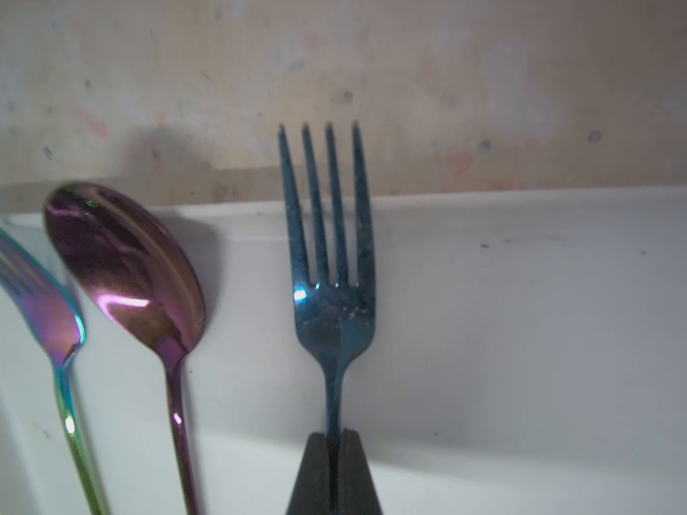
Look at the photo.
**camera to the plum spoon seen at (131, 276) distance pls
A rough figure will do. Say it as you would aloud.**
Eight centimetres

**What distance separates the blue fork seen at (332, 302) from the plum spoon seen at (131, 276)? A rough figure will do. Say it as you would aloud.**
Five centimetres

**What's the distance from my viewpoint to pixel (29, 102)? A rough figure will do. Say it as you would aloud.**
Eight centimetres

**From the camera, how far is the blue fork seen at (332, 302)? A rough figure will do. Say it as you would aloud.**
Eight centimetres

